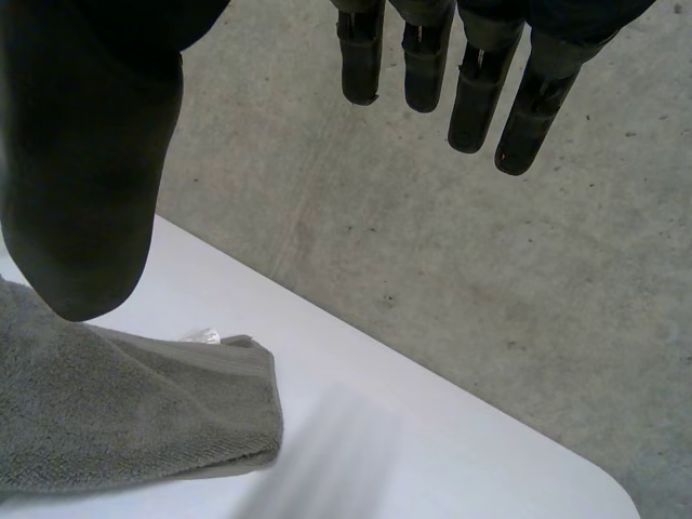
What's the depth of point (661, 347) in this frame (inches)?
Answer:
23.4 inches
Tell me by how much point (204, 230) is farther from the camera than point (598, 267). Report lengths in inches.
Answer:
8.1 inches
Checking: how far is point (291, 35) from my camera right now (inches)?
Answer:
27.0 inches
